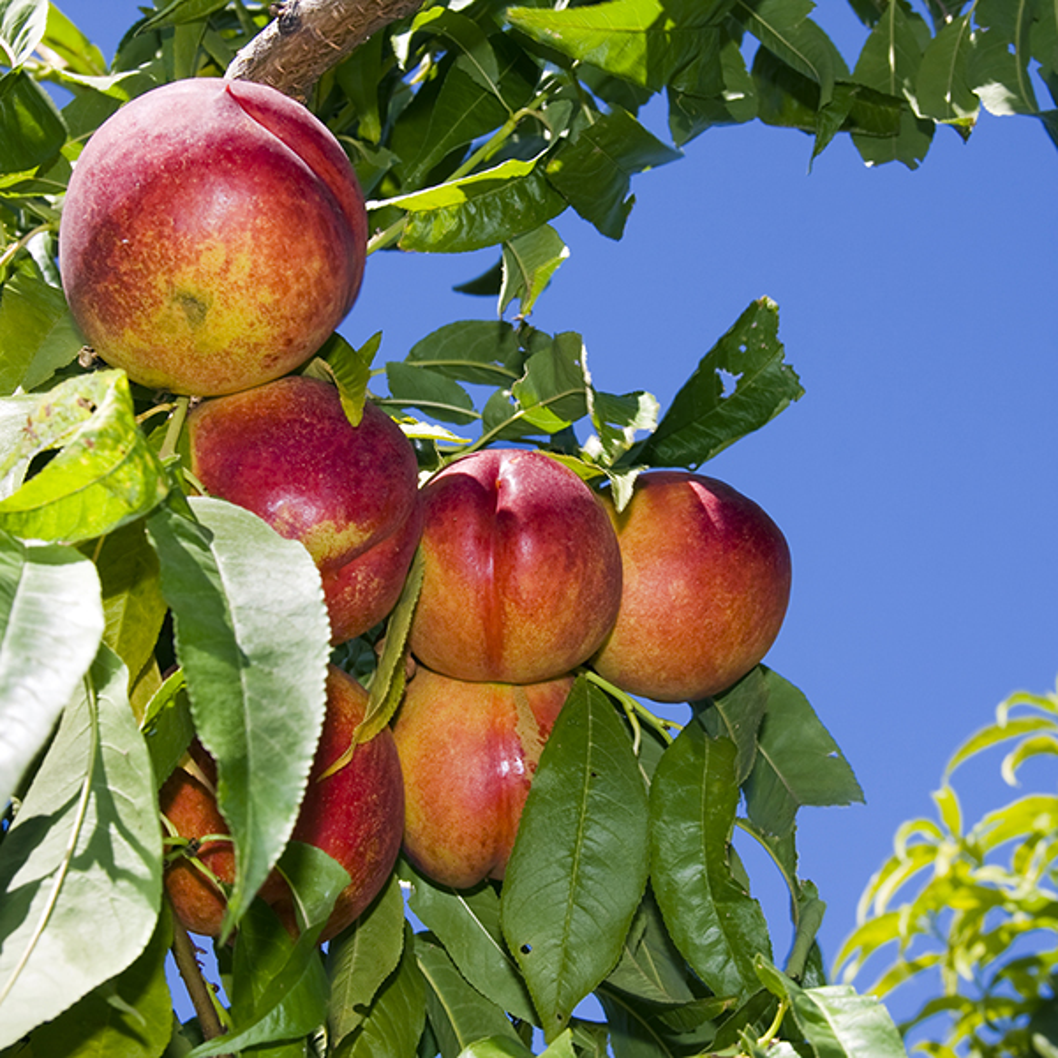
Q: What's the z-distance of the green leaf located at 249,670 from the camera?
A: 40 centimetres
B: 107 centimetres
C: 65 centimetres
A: A
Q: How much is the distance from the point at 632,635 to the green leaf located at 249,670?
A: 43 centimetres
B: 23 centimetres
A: B
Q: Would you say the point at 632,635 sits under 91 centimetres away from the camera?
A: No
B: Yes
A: B
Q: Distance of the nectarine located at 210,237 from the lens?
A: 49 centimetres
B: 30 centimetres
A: A
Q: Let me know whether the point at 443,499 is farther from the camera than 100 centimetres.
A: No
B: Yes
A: A
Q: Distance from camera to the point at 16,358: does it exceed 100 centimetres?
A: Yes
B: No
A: B
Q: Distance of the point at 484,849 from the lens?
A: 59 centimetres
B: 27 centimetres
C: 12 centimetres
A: A
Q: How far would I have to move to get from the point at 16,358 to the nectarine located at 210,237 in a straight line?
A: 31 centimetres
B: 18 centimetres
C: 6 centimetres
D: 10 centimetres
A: D
